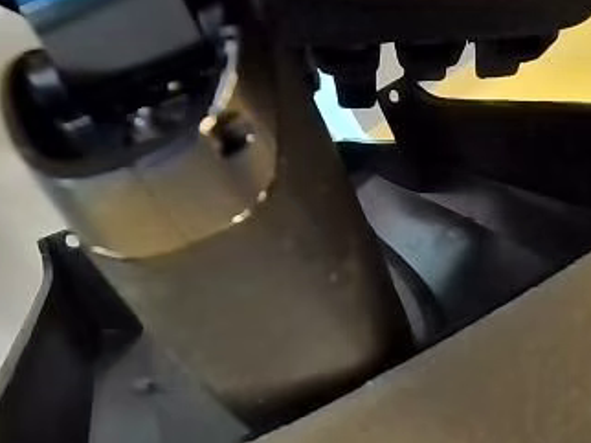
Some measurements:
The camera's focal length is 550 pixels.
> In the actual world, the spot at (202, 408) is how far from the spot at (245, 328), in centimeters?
8.1
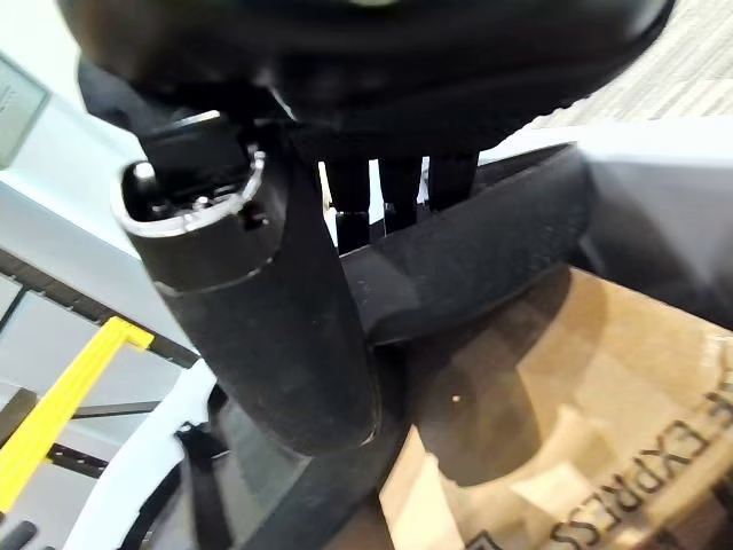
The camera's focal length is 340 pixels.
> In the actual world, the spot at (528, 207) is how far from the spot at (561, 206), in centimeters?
1.2
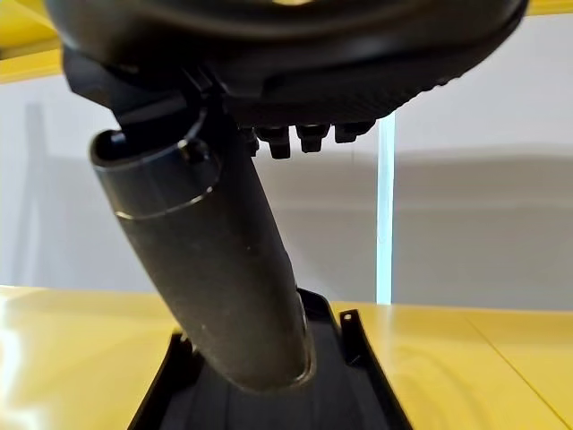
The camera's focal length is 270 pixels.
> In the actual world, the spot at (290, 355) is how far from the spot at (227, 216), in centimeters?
5.2
